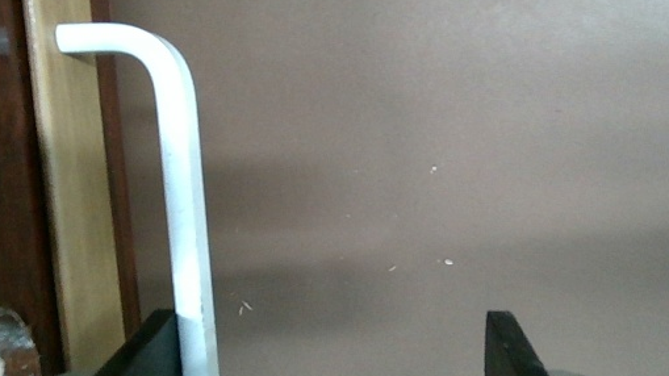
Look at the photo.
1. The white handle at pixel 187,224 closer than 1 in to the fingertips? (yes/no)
No
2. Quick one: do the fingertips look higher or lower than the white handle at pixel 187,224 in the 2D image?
Lower
